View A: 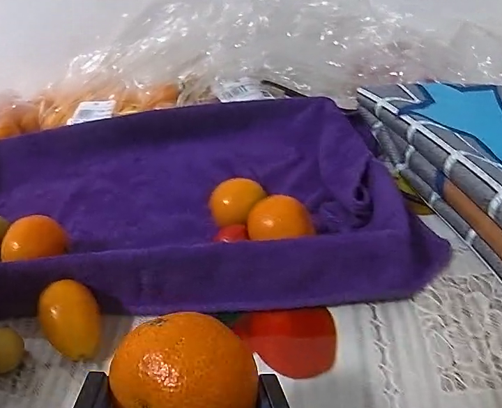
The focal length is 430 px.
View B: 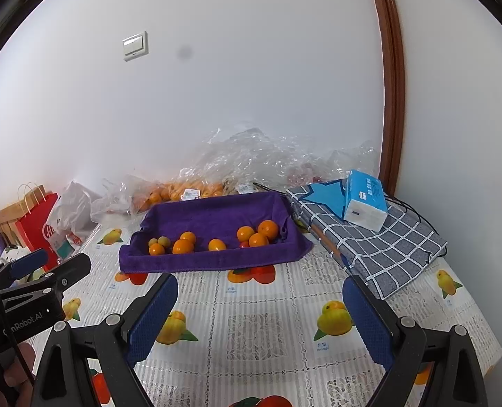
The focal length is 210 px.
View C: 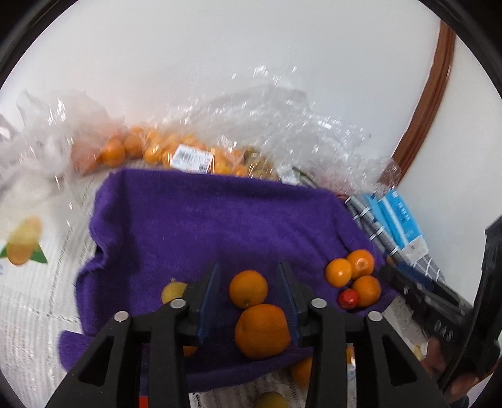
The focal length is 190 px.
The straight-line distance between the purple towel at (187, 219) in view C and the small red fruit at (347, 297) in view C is 7.8 inches.
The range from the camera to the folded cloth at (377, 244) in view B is 14.0 inches.
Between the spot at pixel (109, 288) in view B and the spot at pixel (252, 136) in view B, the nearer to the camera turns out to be the spot at pixel (109, 288) in view B.
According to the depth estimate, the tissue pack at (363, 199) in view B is 15.2 inches from the camera.
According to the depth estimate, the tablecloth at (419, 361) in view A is 7.2 inches from the camera.
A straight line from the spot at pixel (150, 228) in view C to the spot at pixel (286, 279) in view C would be 5.7 inches long.
